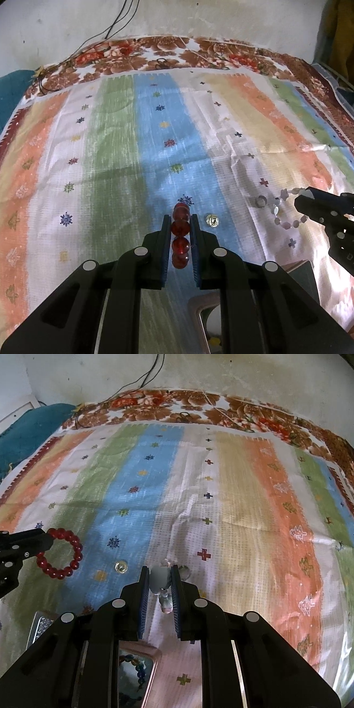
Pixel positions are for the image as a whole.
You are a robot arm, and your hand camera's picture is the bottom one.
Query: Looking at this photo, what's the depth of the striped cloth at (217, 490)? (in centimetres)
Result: 30.5
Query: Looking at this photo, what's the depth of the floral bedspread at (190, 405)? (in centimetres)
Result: 56.3
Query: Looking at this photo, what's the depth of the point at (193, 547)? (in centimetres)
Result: 24.0
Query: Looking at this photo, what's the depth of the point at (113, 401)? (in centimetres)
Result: 61.3
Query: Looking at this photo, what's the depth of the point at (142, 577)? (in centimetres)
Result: 10.3
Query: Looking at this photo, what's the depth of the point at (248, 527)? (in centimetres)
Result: 25.8
